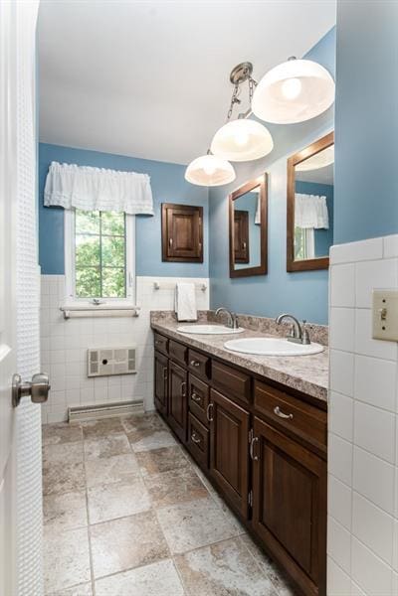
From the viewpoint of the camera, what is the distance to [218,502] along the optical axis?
1.68m

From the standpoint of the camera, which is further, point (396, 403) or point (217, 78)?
point (217, 78)

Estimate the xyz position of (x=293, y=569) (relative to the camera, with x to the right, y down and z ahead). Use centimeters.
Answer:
(33, 96, 108)

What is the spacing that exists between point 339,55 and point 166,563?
75.7 inches

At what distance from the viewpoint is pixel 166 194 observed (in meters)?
3.03

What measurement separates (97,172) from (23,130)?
2.14 meters

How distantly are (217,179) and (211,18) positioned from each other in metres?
0.84

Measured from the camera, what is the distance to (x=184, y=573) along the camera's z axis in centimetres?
124

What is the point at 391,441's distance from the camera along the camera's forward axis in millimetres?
717

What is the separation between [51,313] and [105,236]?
2.79ft

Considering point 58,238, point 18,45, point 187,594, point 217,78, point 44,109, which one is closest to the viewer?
point 18,45

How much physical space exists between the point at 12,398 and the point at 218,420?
1.24 meters

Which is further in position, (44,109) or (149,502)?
(44,109)

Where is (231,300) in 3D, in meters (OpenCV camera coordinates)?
(0.28, 0.02, 2.67)

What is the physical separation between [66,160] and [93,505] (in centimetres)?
265

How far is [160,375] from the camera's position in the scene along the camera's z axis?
8.95 feet

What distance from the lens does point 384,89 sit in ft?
2.42

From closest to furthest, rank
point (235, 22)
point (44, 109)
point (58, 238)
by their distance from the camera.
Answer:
point (235, 22) < point (44, 109) < point (58, 238)

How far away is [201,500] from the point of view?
1.69 m

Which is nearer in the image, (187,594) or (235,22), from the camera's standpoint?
(187,594)

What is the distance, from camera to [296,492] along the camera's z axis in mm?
1056

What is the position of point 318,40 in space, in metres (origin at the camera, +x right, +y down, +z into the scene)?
(0.62, -1.34, 1.59)

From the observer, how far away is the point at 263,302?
7.22ft
